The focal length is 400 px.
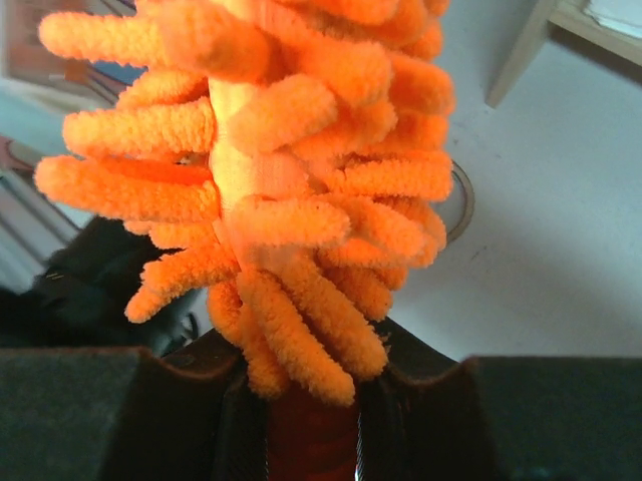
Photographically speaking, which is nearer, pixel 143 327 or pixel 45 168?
pixel 45 168

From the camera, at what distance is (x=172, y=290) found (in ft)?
0.262

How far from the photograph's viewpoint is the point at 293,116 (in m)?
0.063

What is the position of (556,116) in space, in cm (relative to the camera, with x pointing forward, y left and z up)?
(36.8, -22.1, 12.0)

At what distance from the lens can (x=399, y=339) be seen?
8.8 cm

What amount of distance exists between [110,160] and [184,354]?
39mm

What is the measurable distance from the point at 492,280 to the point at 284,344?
1.026ft

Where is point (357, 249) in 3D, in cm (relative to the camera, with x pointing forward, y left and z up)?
(7.5, -0.7, -0.1)

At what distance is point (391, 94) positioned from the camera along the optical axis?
2.91 inches

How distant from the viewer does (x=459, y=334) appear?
33.7 centimetres

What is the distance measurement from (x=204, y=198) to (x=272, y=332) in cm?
2.8

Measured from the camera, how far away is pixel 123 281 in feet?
0.486

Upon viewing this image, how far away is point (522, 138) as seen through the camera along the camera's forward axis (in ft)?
1.206

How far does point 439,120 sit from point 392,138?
0.037 ft

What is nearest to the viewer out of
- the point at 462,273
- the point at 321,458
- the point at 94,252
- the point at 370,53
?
the point at 370,53

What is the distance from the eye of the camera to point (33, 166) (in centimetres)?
44.6

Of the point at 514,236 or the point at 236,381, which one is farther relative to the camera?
the point at 514,236

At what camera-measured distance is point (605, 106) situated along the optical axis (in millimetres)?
365

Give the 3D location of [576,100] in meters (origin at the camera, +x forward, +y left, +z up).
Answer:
(0.369, -0.241, 0.135)

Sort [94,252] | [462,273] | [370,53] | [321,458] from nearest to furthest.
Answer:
[370,53] → [321,458] → [94,252] → [462,273]

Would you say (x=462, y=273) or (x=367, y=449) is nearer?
(x=367, y=449)

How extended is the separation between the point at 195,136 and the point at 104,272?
99 mm
